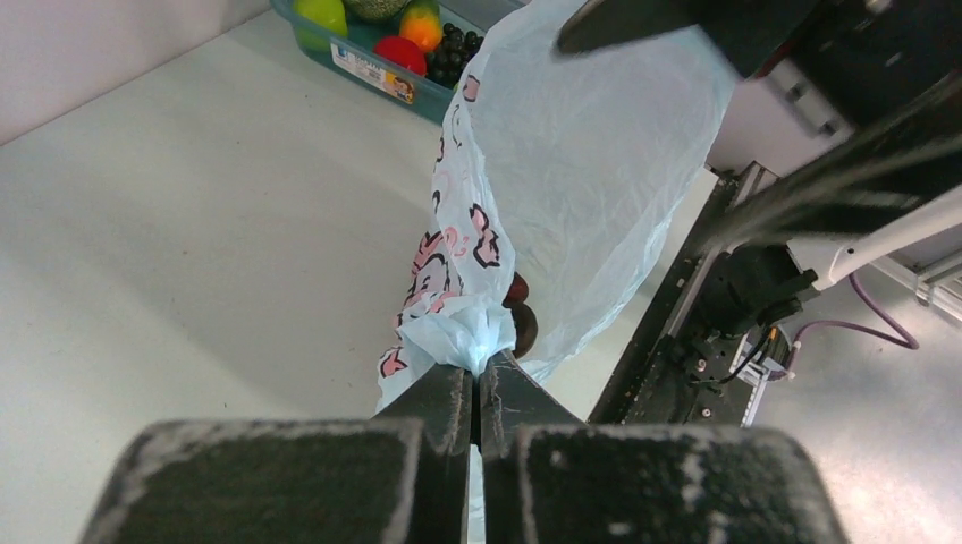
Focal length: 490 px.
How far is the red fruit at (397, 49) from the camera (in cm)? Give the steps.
Actual size ≈ 6.4 cm
Opposite edges: (381, 41), (425, 63)
Apparent size = √((425 - 381)² + (63 - 41)²) = 49 px
Depth = focal length × actual size / apparent size = 490 × 6.4 / 49 = 64.0 cm
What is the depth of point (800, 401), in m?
0.584
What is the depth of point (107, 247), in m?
0.510
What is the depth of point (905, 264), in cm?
72.5
